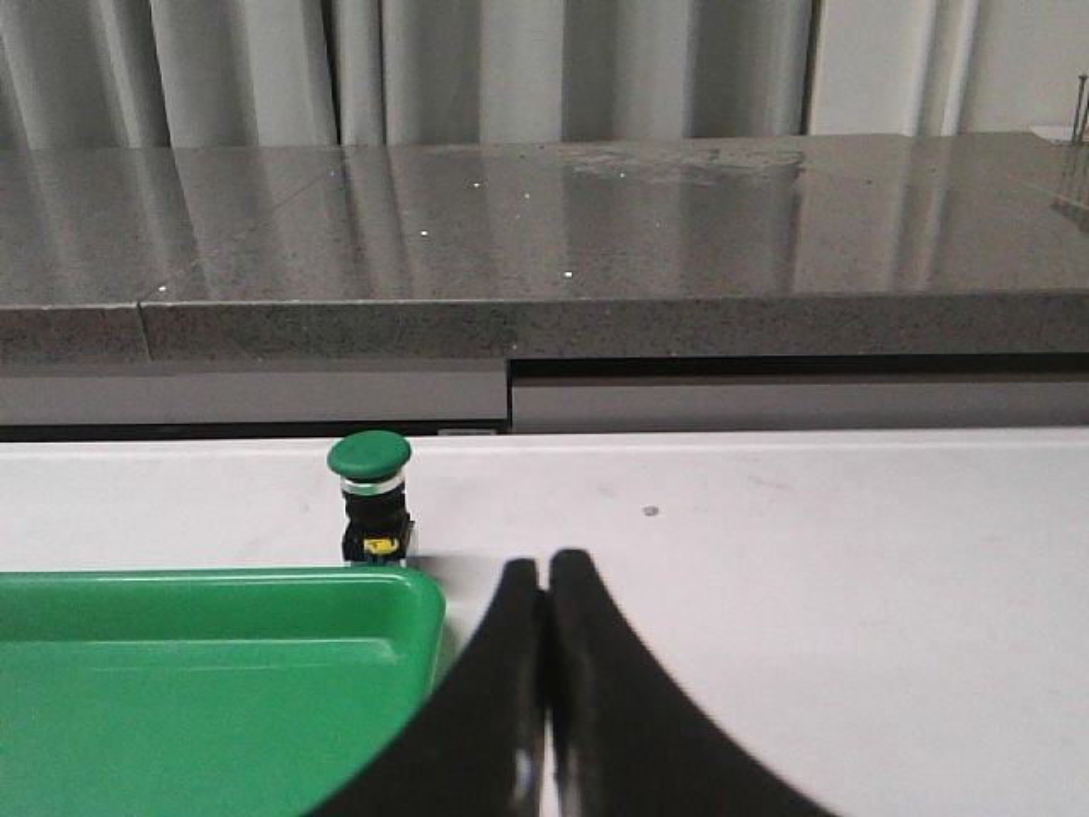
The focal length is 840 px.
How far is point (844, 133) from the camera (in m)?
1.090
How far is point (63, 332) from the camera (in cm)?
52.5
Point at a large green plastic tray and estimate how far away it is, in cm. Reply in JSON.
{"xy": [182, 690], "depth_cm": 36.2}
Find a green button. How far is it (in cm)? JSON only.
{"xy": [368, 455], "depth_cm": 38.7}
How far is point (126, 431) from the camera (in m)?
0.573
